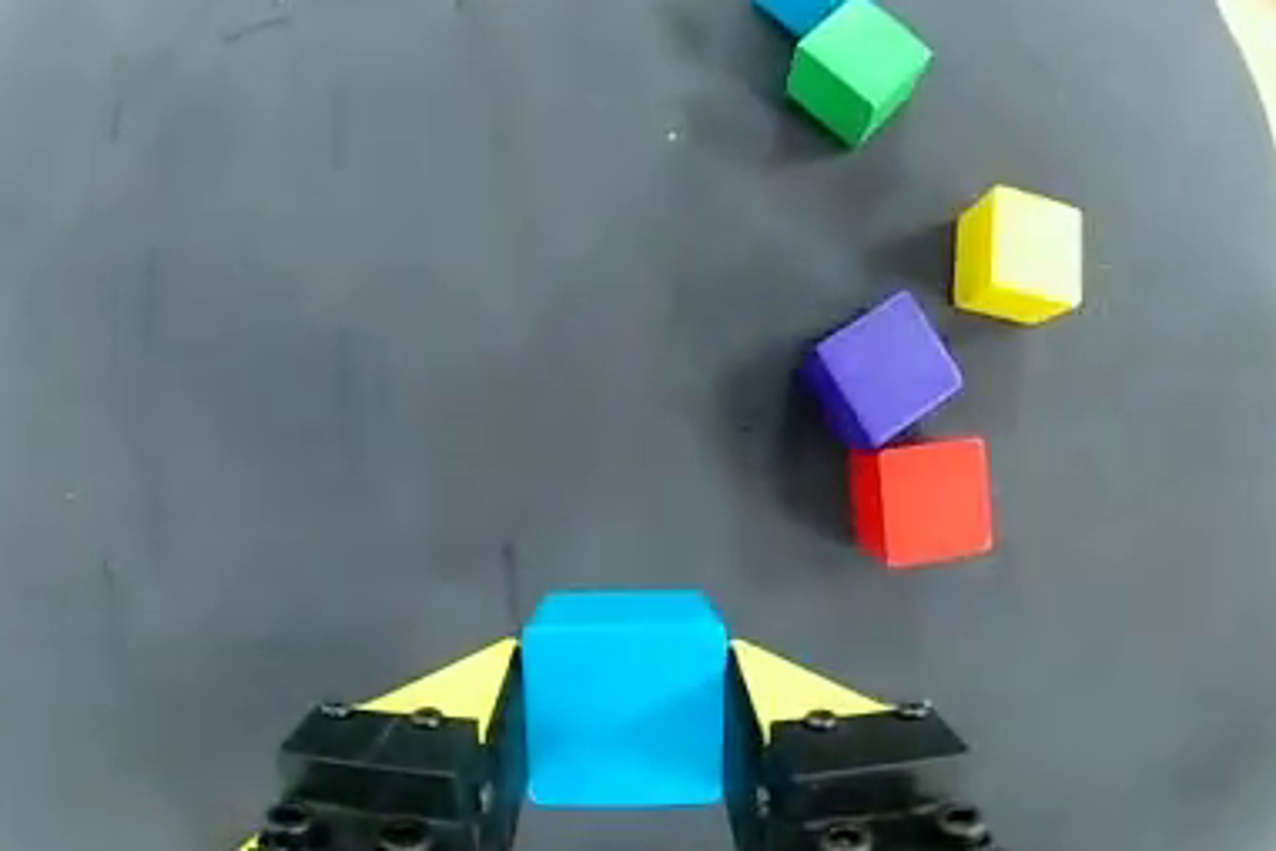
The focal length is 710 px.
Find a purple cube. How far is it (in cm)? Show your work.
Location: (882, 370)
Opposite edges: (848, 321), (912, 424)
Size in pixels = √((912 - 848)² + (424 - 321)²) = 121 px
Real size ≈ 3.1 cm
Depth = focal length · real size / size in pixels = 710 · 3.1 / 121 = 18.2 cm
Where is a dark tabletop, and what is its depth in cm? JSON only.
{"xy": [360, 336], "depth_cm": 21.1}
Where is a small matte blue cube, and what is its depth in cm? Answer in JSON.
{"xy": [627, 732], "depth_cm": 9.6}
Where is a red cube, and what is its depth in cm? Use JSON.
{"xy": [919, 500], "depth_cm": 16.5}
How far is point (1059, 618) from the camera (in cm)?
18.6
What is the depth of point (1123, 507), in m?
0.19
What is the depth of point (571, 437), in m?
0.20
